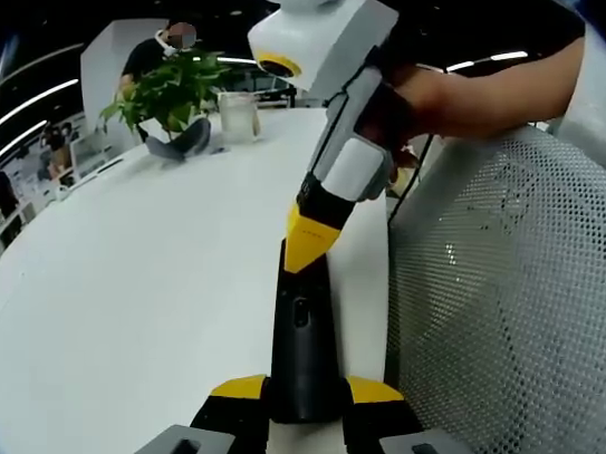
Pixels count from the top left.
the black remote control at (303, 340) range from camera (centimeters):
12.3
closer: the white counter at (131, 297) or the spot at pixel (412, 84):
spot at pixel (412, 84)
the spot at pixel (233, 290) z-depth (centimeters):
17.6
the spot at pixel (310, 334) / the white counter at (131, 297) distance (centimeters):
16.7
